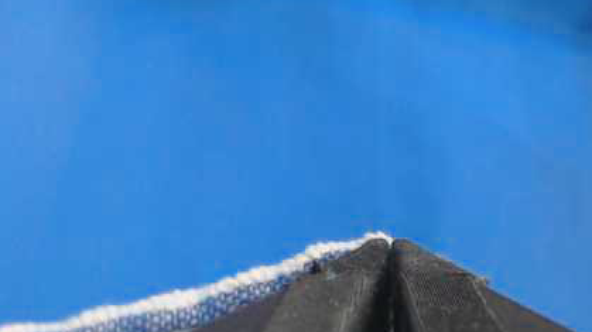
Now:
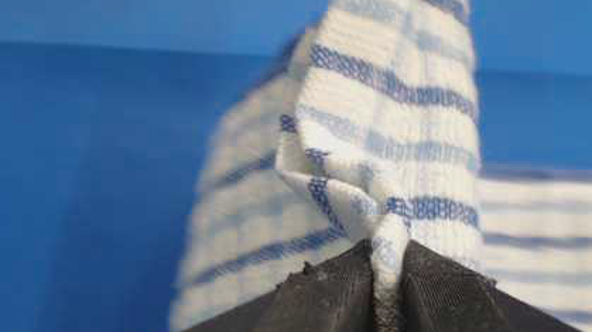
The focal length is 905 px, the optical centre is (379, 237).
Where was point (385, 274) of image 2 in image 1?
moved
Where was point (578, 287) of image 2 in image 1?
out of view
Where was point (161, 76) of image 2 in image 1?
out of view
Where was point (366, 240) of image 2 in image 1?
moved
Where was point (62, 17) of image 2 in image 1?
out of view
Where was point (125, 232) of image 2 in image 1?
out of view
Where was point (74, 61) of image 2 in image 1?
out of view
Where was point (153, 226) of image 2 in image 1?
out of view
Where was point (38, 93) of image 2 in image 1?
out of view
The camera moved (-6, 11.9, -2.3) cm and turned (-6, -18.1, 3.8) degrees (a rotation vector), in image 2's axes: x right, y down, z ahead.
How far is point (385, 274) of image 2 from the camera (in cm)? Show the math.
Same point in image 1: it moved, so can't triangulate
Estimated depth ~ 12.9 cm
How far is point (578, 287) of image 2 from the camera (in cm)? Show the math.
Same point in image 1: out of view, so can't triangulate
Estimated depth ~ 28.7 cm
